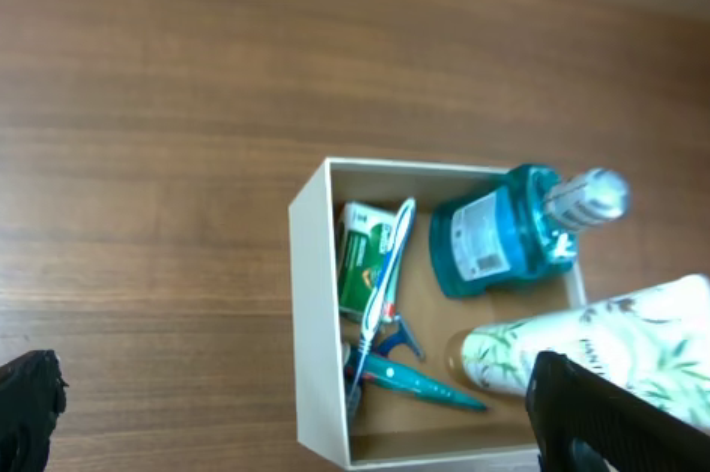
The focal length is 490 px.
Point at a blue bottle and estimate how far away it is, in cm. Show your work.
Location: (504, 230)
Opposite edges: (511, 170), (547, 277)
Span in pixels = √((547 - 511)² + (277 - 170)²) = 113 px
True span ≈ 7.6 cm
Depth = focal length · true span / span in pixels = 490 · 7.6 / 113 = 33.0 cm
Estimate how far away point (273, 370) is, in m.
0.370
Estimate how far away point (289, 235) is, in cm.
40.8
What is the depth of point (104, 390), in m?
0.338
